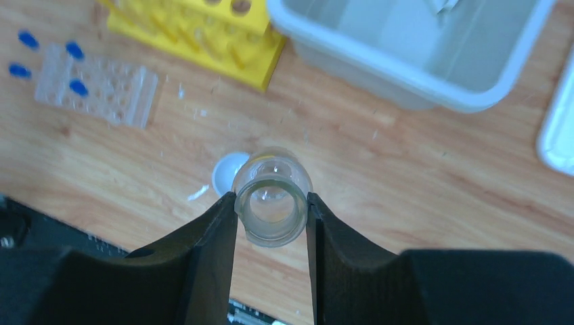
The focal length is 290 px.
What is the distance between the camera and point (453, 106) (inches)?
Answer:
9.2
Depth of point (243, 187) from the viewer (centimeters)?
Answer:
13.5
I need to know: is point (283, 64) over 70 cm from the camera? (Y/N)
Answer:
N
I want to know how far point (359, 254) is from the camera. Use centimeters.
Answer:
7.2
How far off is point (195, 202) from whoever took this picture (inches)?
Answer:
15.2
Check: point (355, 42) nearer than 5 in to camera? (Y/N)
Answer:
N
